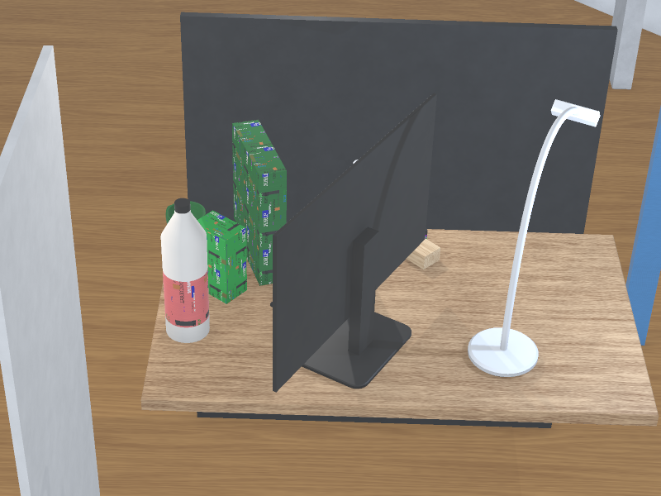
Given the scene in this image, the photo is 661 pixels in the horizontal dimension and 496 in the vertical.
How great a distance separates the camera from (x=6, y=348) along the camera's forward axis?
2538 mm

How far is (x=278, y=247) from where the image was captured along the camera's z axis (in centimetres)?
231.6

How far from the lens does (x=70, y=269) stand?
3121 mm

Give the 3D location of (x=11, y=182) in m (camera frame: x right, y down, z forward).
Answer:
(-0.583, -0.120, 2.512)

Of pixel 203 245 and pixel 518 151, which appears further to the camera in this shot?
pixel 518 151

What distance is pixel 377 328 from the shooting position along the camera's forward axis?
2.79m

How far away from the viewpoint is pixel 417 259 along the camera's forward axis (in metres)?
2.97

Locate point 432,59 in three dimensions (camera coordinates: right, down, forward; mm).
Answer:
(239, -440, 3222)

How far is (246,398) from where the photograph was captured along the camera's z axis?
2.63 meters

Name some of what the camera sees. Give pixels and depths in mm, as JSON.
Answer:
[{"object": "box", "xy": [258, 194], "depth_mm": 2780}, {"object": "monitor", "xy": [351, 259], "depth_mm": 2602}]

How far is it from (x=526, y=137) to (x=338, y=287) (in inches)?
37.26

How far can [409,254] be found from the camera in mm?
2852

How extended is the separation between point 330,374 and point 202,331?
27.9 cm

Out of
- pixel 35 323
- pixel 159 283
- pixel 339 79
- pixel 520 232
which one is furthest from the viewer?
pixel 159 283

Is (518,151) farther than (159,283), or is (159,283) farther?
(159,283)

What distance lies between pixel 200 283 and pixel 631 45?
10.380 feet

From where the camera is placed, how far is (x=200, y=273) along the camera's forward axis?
2.67m

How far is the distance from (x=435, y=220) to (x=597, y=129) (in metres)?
0.47
